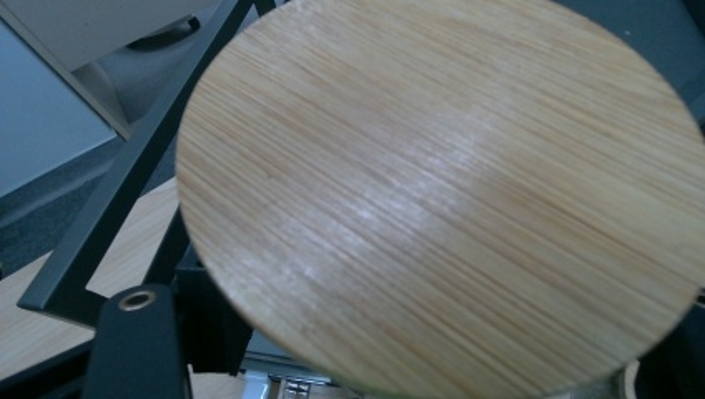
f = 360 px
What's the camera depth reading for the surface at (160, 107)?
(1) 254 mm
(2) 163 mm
2

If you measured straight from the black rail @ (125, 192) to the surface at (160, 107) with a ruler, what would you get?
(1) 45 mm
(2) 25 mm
1

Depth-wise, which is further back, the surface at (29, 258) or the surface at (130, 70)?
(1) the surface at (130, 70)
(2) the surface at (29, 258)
1

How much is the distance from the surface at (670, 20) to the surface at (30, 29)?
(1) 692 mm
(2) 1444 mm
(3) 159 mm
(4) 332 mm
2

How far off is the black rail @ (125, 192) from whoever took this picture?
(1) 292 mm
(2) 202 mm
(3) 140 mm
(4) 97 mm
3

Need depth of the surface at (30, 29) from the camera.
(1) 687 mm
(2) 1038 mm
2

